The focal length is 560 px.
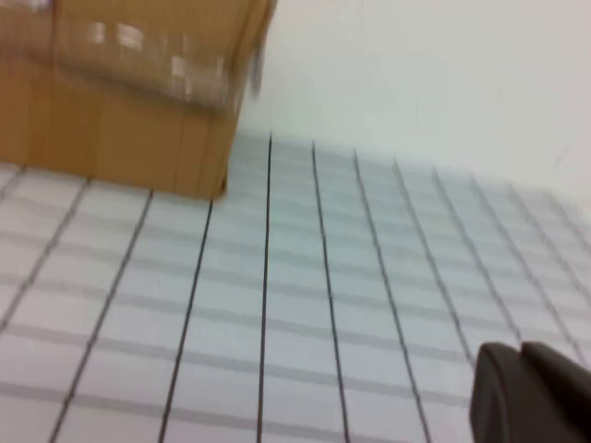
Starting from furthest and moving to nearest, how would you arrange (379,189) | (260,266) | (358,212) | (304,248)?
(379,189)
(358,212)
(304,248)
(260,266)

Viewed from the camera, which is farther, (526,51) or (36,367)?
(526,51)

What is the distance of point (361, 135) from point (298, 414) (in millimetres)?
388

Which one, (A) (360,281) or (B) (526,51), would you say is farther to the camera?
(B) (526,51)

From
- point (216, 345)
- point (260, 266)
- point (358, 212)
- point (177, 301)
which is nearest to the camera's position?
point (216, 345)

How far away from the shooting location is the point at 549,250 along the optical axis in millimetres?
555

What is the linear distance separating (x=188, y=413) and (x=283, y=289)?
0.127 meters

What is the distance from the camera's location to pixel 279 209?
48.7cm

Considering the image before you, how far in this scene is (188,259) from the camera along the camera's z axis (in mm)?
397

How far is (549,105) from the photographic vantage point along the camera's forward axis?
616mm

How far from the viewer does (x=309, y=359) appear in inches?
13.63

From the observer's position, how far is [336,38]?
565 millimetres

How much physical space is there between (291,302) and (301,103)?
11.26 inches

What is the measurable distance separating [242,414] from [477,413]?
0.669 ft

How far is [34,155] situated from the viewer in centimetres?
43.0

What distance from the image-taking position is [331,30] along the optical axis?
0.561m

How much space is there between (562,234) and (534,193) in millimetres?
91

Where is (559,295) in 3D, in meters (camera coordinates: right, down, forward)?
(0.228, 0.053, 0.486)

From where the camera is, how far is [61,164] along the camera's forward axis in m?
0.436

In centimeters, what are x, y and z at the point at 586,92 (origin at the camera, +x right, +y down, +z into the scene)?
(31.6, -15.3, 61.0)

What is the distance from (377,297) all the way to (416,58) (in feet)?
0.945

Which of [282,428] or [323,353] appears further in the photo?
[323,353]

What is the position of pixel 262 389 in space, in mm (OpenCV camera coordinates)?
(-17, 88, 318)
